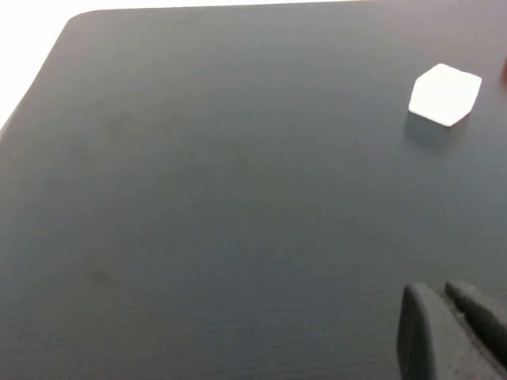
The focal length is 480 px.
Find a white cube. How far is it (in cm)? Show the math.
Pixel: (444, 93)
Edge pixels: (414, 84), (473, 105)
Span in pixels = sqrt((473 - 414)^2 + (105 - 84)^2) = 63 px
Actual span ≈ 4.6 cm
Distance from the camera = focal length * actual span / span in pixels = 480 * 4.6 / 63 = 35.0 cm
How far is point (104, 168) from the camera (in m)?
0.327
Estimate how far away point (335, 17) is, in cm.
52.3
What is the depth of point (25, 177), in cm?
32.0
